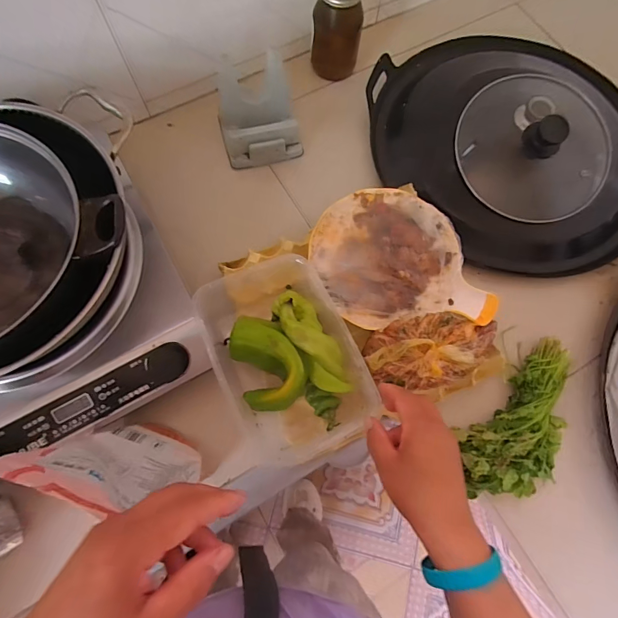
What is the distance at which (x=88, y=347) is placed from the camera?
0.433m

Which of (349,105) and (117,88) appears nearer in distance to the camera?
(117,88)

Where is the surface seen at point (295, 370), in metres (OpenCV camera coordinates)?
(-0.014, 0.067, 0.414)

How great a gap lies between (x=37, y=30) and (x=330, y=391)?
546mm

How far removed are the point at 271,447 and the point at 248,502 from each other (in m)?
0.071

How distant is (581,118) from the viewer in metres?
0.556

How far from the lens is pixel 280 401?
419mm

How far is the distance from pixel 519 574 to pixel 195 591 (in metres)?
0.449

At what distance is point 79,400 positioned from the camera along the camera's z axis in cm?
42.6

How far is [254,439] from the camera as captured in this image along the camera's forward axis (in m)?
0.453

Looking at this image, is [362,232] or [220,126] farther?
[220,126]

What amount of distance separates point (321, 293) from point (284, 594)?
301 mm

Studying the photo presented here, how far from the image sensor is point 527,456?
0.454 meters

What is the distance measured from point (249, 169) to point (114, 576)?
55.0cm

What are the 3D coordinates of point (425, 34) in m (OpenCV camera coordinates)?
(0.210, -0.493, 0.689)

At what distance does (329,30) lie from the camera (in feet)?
1.929

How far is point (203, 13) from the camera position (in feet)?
1.688

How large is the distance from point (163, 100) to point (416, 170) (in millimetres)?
414

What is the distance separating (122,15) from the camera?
0.476m

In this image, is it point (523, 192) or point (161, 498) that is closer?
point (161, 498)

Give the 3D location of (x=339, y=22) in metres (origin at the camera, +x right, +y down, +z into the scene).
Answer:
(0.046, -0.429, 0.574)

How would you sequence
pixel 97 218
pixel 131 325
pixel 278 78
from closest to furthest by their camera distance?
pixel 97 218
pixel 131 325
pixel 278 78

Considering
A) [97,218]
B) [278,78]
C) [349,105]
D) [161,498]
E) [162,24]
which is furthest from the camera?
[349,105]
